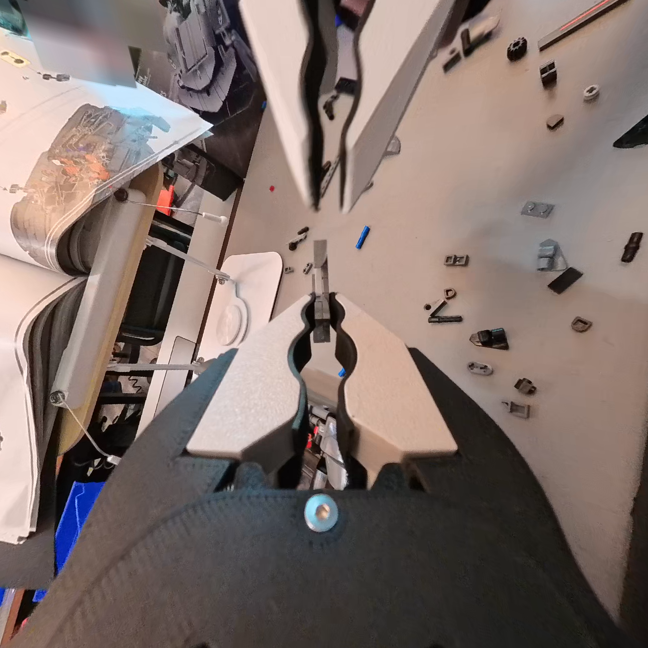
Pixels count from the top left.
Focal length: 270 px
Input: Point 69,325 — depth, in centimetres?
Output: Depth: 24.0 cm.
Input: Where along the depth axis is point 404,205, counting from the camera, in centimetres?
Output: Maybe 26.0 cm.
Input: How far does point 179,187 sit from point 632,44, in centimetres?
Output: The distance is about 370.8 cm.
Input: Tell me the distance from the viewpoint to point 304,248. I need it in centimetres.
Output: Somewhere near 34.2 cm.
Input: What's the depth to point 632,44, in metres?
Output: 0.173 m or so.
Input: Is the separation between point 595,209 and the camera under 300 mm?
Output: Yes
